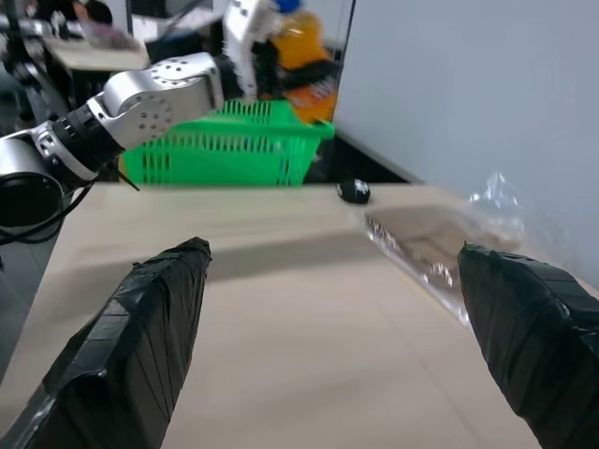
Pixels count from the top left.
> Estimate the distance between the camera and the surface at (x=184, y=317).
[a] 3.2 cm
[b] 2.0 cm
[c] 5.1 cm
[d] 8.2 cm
d
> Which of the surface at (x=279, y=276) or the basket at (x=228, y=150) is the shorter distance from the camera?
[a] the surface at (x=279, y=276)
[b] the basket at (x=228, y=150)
a
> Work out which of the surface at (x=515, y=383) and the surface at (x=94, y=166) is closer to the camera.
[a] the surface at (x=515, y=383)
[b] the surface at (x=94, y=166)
a
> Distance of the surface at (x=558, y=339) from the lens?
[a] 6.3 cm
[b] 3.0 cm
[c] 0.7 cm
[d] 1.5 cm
a
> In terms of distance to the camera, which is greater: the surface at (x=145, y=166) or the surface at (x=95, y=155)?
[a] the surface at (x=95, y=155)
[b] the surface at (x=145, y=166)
b
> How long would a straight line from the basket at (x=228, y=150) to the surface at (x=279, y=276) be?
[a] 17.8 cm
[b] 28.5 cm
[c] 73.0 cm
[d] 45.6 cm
b
